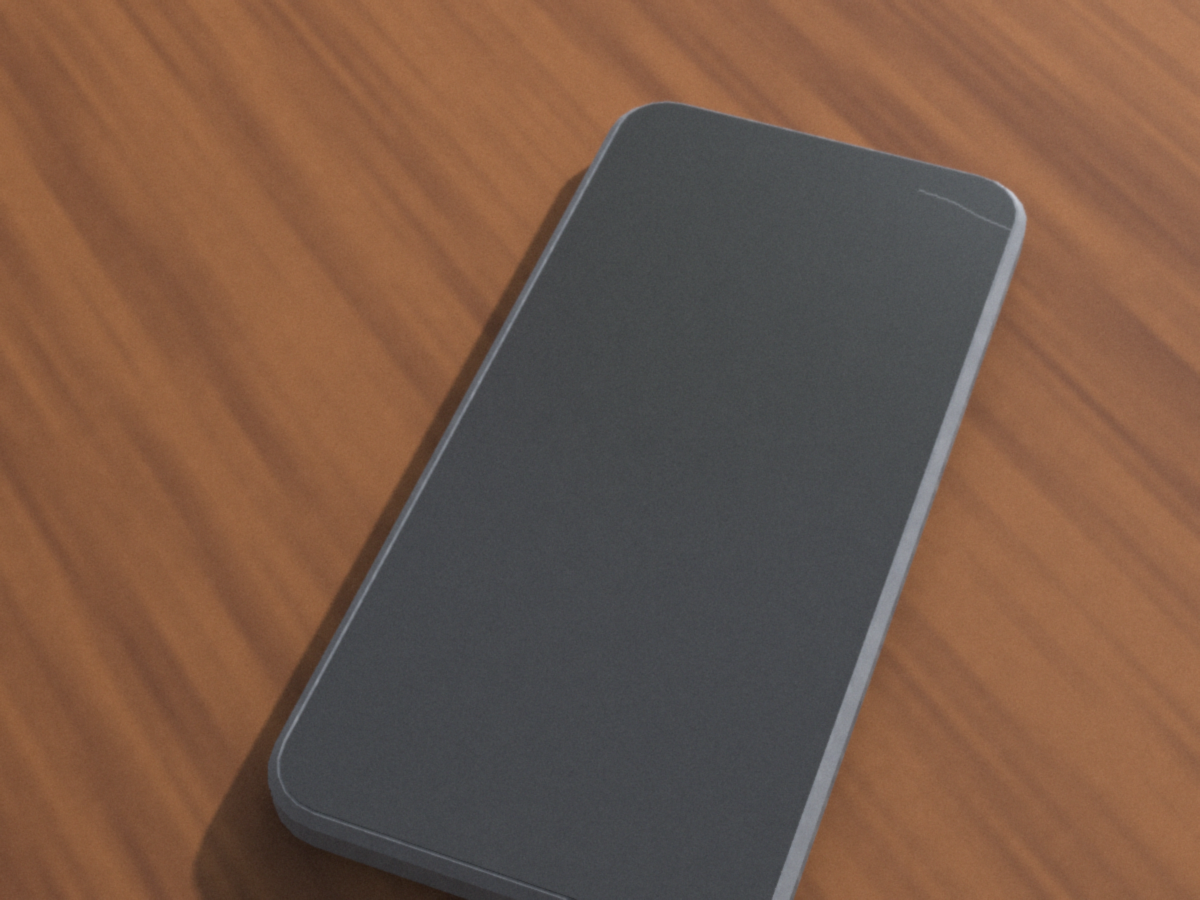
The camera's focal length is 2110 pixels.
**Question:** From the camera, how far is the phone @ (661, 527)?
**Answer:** 312 millimeters

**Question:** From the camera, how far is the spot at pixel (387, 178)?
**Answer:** 371 millimeters

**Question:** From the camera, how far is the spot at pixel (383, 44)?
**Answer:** 393 millimeters

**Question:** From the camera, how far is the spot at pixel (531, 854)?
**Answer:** 278 millimeters

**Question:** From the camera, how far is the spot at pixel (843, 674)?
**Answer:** 295 millimeters

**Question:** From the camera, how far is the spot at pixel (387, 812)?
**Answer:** 282 millimeters

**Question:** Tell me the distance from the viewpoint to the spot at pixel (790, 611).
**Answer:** 302 millimeters

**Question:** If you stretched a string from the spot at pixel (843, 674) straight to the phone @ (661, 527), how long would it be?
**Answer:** 36 millimeters

